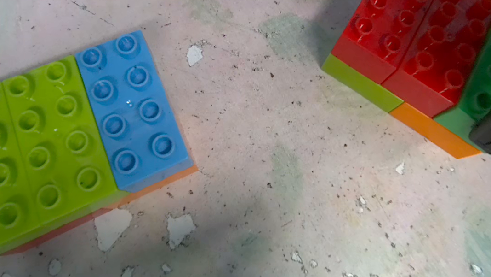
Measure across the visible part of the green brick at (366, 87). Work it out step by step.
Real span ≈ 4.7 cm
Edges: (325, 60), (396, 107)
Span in the image = √((396 - 325)² + (107 - 60)²) = 85 px
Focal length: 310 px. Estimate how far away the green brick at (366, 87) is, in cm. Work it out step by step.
Distance = focal length · real span / span in the image = 310 · 4.7 / 85 = 17.1 cm
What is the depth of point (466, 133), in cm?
15.4
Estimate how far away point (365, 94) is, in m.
0.184
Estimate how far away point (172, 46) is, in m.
0.186
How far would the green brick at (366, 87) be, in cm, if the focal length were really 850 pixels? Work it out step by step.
Distance = focal length · real span / span in the image = 850 · 4.7 / 85 = 47.0 cm
